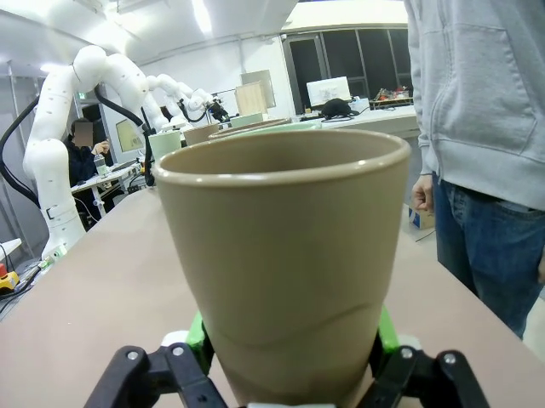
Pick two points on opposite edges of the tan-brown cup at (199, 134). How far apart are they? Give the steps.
True size ≈ 8.2 cm
Edges: (185, 138), (218, 129)
Size in the image = √((218 - 185)² + (138 - 129)²) = 34 px
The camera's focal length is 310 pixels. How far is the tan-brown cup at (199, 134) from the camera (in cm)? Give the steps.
Distance = focal length × true size / size in the image = 310 × 8.2 / 34 = 74.8 cm
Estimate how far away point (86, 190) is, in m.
2.404
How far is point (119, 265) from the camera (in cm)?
44.1
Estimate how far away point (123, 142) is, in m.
3.140
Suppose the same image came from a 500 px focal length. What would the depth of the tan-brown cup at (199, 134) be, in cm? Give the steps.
Distance = focal length × true size / size in the image = 500 × 8.2 / 34 = 120.6 cm
